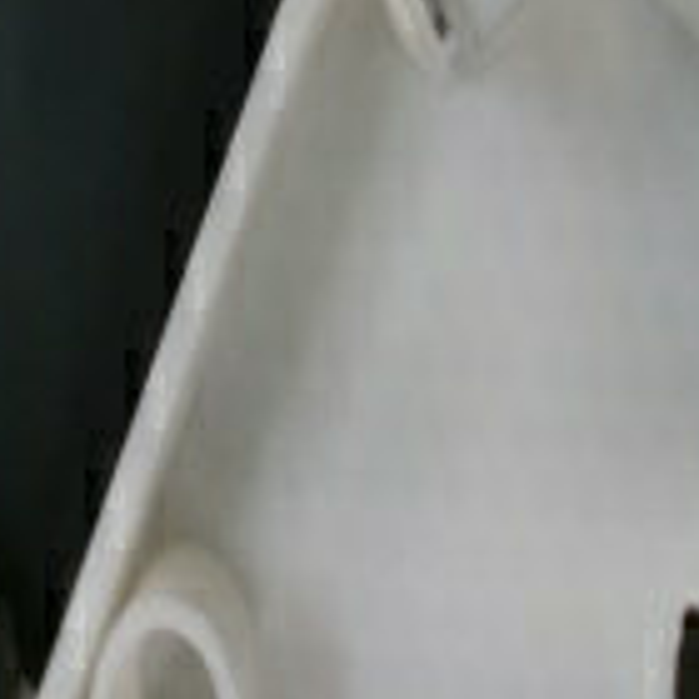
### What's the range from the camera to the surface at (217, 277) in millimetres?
roughly 164 mm

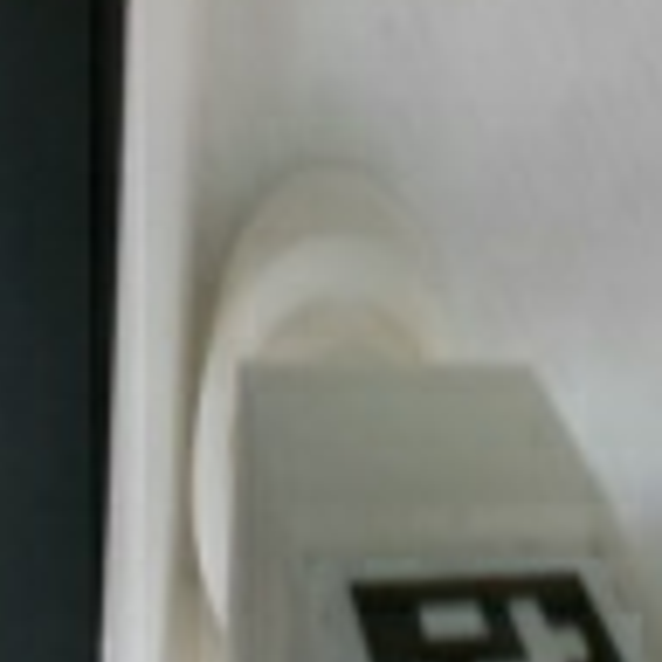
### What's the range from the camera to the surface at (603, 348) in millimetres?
roughly 146 mm

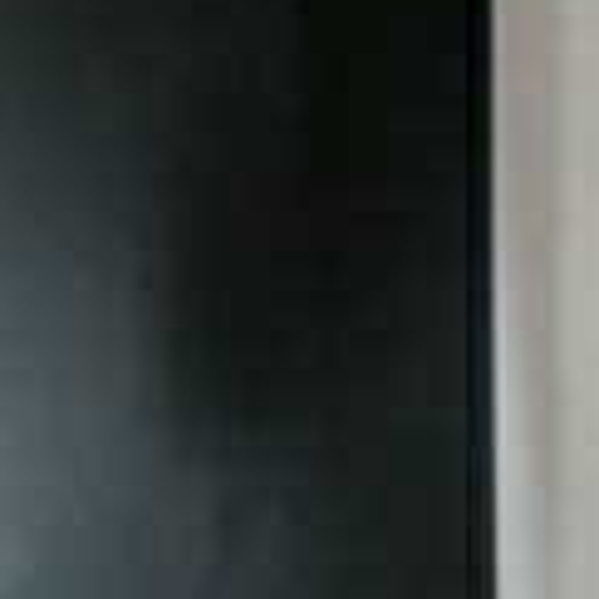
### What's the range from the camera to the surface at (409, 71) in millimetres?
roughly 92 mm

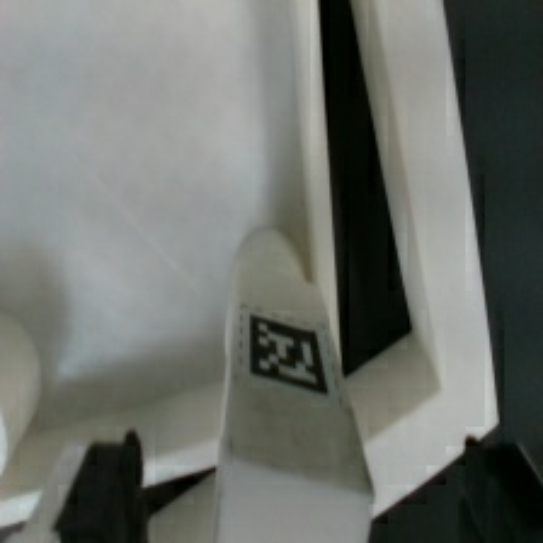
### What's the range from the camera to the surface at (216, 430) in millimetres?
roughly 152 mm

